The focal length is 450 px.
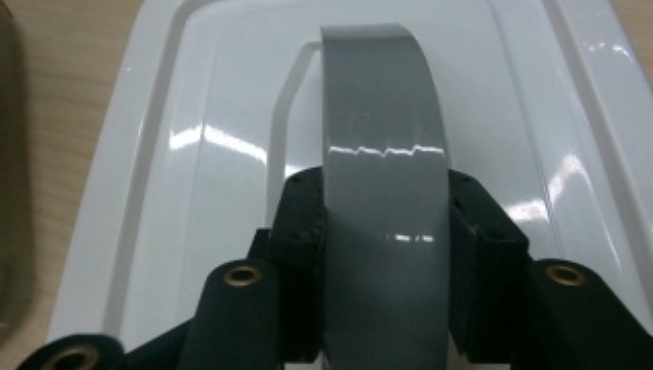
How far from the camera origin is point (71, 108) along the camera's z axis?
0.21m

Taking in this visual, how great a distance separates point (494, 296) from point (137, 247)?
136 mm

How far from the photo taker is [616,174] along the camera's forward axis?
11.2 cm

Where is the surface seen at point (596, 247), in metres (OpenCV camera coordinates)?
(0.066, 0.015, 0.109)

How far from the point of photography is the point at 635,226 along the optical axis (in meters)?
0.10

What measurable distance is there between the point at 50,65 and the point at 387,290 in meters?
0.23

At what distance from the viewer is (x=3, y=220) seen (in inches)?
7.50

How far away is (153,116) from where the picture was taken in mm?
165

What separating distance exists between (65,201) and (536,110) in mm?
185

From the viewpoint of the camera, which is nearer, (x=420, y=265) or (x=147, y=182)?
(x=420, y=265)

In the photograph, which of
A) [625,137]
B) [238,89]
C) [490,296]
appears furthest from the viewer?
[238,89]

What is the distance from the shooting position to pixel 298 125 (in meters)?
0.15

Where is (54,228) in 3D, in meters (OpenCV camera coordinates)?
(-0.111, 0.018, 0.186)

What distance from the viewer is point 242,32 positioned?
17.5 cm

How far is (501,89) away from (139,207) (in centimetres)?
13.5

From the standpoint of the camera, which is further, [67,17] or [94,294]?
[67,17]

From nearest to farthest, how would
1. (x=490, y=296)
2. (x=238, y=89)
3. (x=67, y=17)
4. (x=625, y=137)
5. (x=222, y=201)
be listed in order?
(x=490, y=296), (x=625, y=137), (x=222, y=201), (x=238, y=89), (x=67, y=17)

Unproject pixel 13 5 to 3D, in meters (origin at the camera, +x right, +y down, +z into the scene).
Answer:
(-0.177, -0.102, 0.254)

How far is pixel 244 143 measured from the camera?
0.495 feet

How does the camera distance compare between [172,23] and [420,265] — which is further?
[172,23]

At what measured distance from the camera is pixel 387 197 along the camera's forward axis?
0.08m

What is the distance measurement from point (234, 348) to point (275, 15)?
0.15 metres

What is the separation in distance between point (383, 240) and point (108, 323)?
0.11 m
